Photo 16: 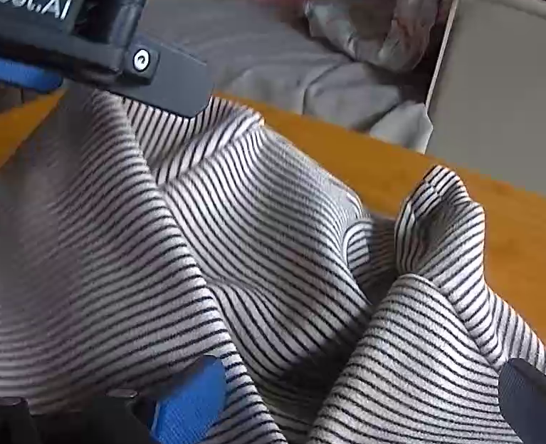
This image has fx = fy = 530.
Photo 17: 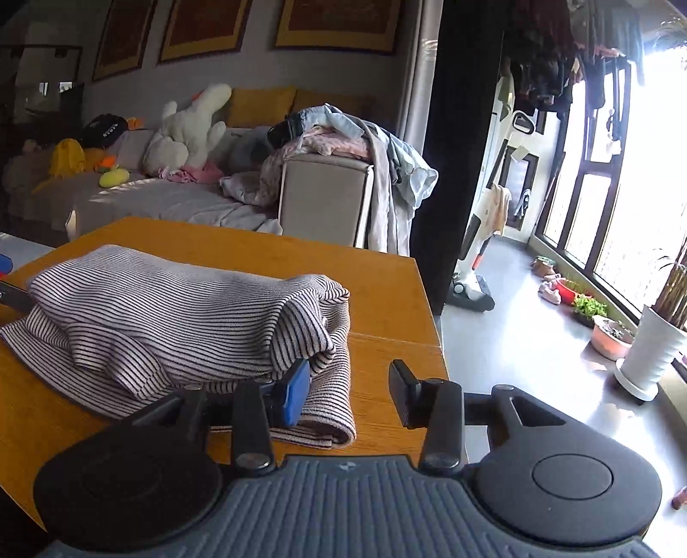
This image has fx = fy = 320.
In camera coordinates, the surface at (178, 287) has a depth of 24.6 centimetres.
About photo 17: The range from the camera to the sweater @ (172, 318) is 20.9 centimetres.
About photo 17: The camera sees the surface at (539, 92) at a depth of 178.4 centimetres.
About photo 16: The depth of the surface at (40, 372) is 15.2 centimetres.
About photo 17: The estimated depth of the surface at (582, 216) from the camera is 246.2 centimetres.
